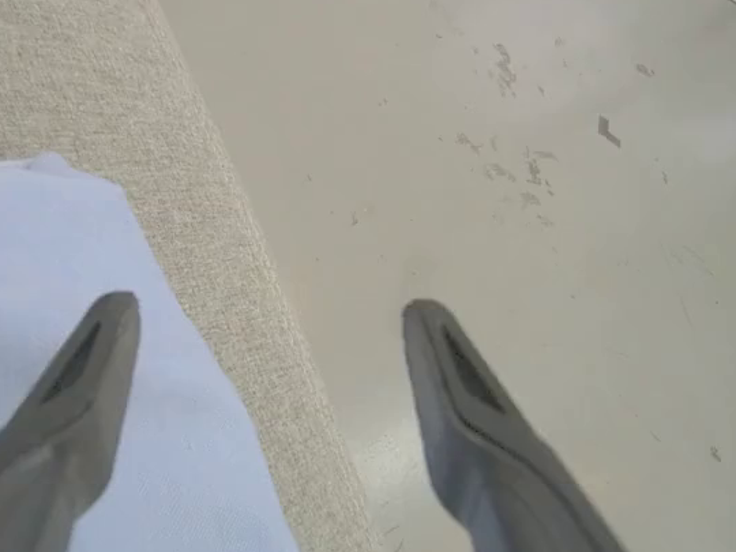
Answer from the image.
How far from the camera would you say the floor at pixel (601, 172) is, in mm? 1174
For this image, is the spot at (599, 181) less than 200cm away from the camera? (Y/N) Y
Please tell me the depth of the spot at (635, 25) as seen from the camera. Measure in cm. 145.9
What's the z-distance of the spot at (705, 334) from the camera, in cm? 115.6
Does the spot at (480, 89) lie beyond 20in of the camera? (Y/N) Y
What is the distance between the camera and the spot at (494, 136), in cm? 104.9
